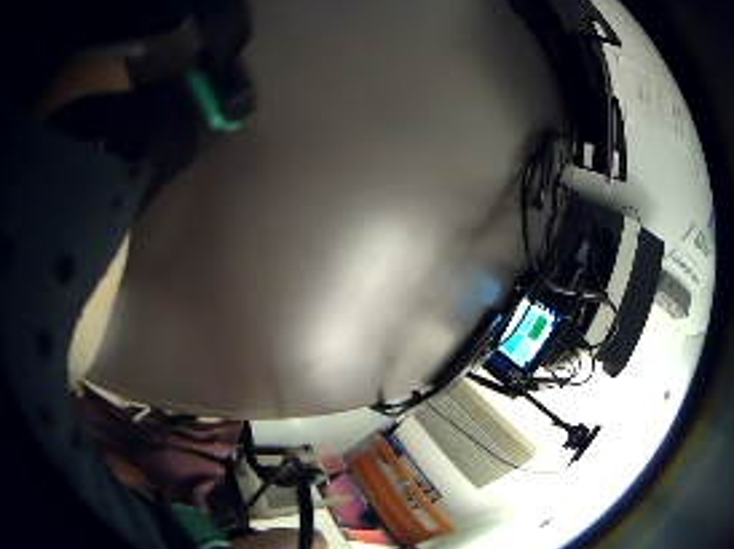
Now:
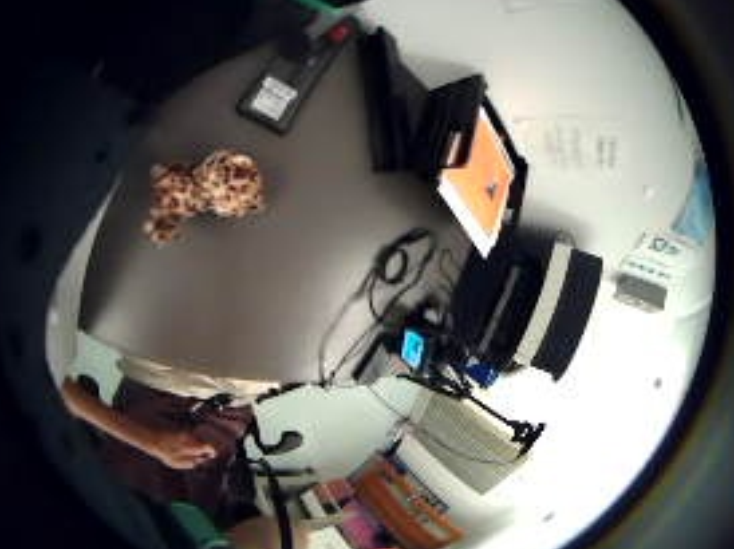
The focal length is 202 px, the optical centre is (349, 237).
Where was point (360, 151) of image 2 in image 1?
out of view
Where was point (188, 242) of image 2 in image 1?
out of view
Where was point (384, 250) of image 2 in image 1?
[532, 136]
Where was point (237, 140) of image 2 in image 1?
out of view
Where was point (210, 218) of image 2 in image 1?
out of view
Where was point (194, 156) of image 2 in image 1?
out of view
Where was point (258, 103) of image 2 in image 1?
out of view
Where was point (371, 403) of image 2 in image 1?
hidden
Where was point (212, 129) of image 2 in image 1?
out of view
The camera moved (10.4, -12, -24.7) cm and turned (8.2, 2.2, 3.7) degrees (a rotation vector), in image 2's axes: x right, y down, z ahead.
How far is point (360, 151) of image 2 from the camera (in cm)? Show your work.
In image 1: out of view, so can't triangulate
Depth by eye ≈ 34.5 cm
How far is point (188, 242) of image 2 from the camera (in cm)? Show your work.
In image 1: out of view, so can't triangulate
Depth by eye ≈ 23.6 cm
